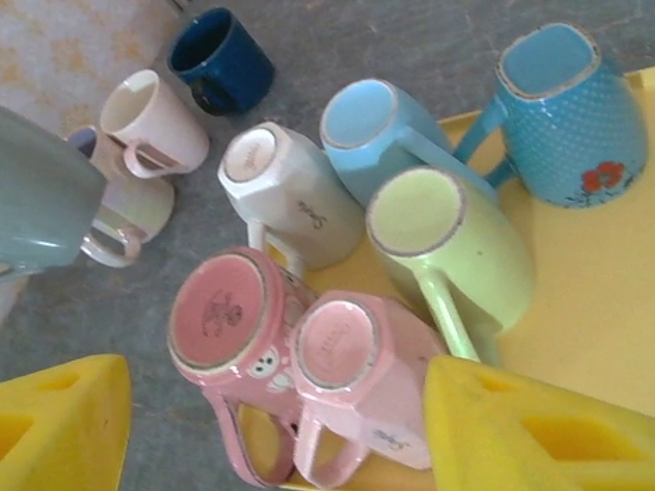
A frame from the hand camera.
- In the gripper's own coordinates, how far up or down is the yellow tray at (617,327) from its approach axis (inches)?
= 5.5 down
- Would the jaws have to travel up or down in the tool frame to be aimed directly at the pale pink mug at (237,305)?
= down
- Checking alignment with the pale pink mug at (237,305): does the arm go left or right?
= left
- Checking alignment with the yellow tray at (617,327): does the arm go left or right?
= right
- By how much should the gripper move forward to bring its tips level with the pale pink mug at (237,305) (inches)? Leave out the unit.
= 7.5
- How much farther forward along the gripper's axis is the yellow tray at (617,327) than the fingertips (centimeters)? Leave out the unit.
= 17.0
